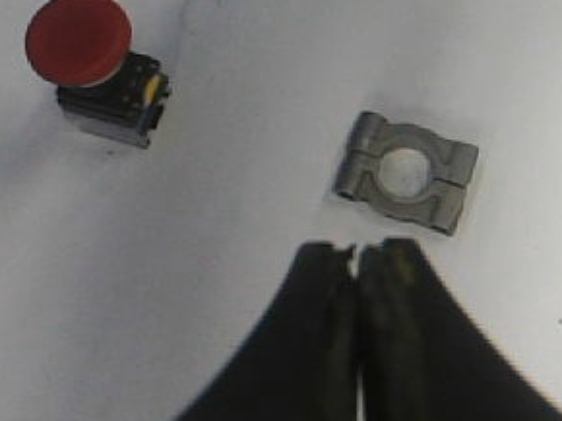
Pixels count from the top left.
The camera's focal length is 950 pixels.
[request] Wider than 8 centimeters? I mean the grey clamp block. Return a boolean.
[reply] False
